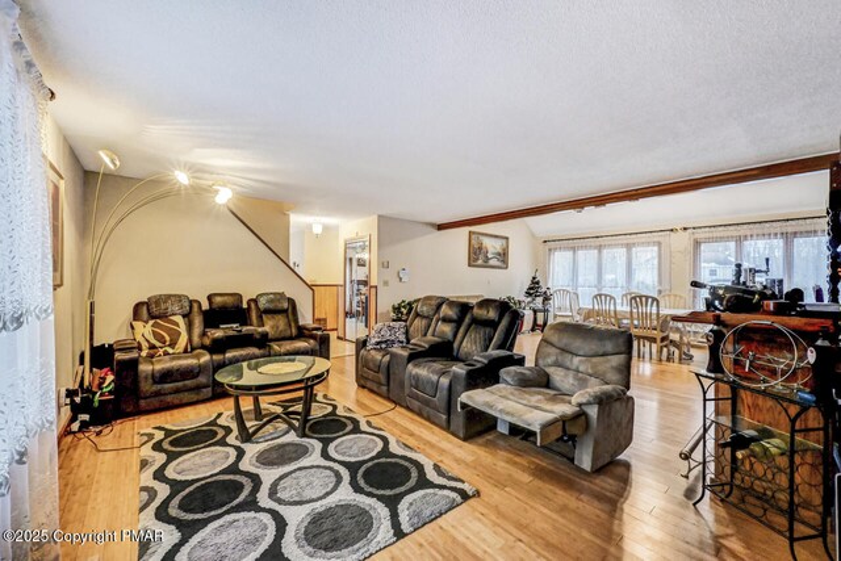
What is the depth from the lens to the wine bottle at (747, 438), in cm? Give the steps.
Edge pixels: (720, 444), (773, 433)
Actual span across the view: about 30.0 cm
Span in pixels = sqrt((773 - 720)^2 + (444 - 433)^2) = 54 px
Focal length: about 340 px
Distance = focal length * actual span / span in pixels = 340 * 30.0 / 54 = 188.9 cm
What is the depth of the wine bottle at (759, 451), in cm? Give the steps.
Edge pixels: (737, 457), (786, 444)
Actual span across the view: about 27.3 cm
Span in pixels = sqrt((786 - 737)^2 + (457 - 444)^2) = 51 px
Distance = focal length * actual span / span in pixels = 340 * 27.3 / 51 = 182.0 cm
